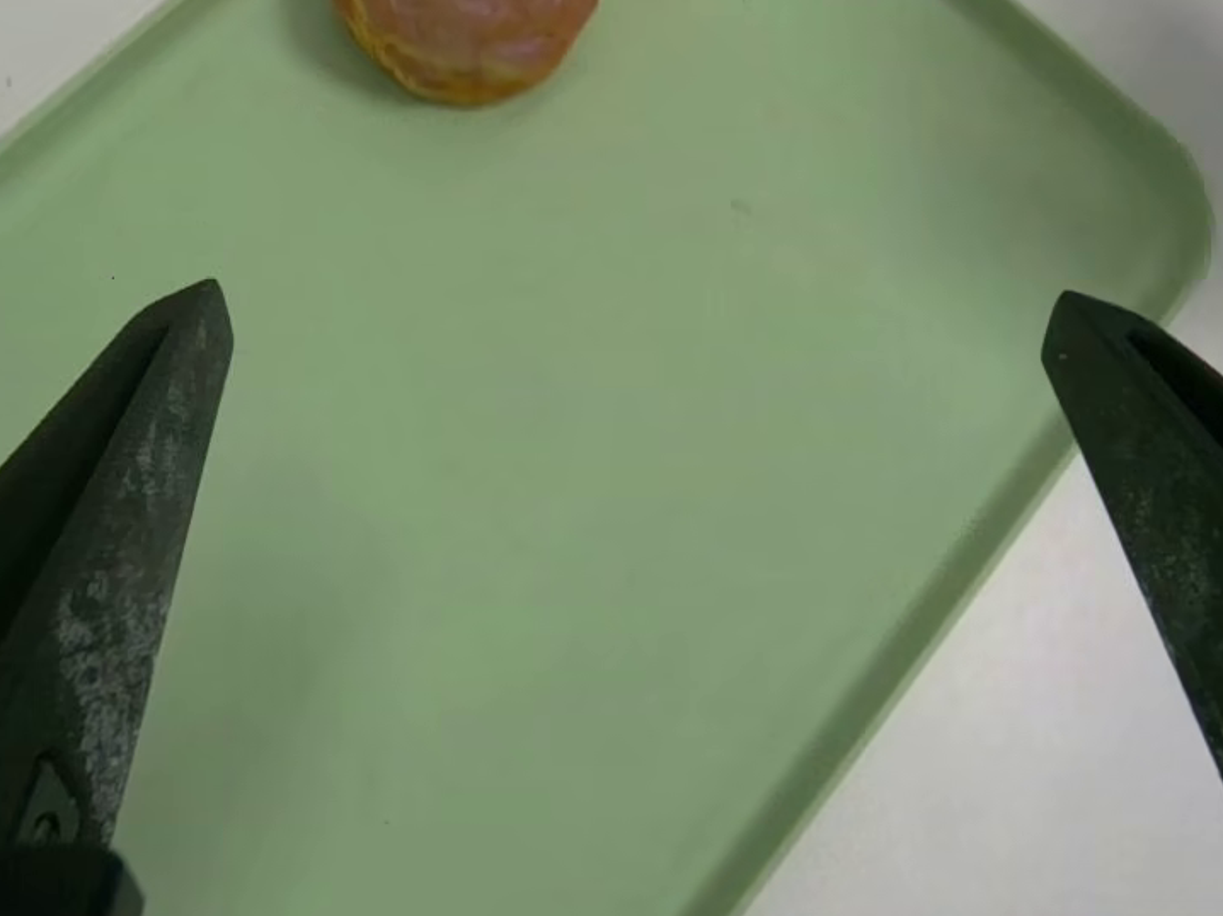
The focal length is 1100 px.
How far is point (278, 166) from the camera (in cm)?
30.1
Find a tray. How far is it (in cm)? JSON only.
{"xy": [637, 455], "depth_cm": 29.6}
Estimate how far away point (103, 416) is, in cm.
9.6
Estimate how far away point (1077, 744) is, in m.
0.295
